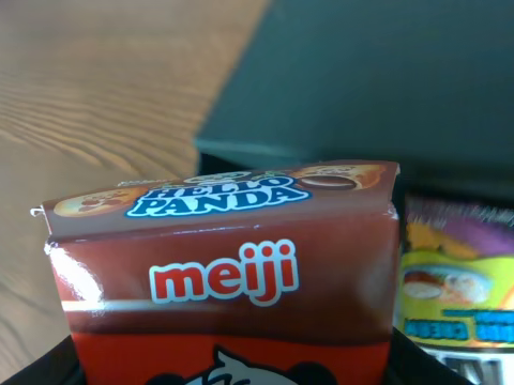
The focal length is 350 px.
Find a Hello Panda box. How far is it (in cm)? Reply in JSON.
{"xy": [225, 268], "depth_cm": 6.2}
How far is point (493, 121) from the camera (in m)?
0.139
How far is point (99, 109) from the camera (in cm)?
38.9
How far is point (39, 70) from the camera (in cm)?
46.8
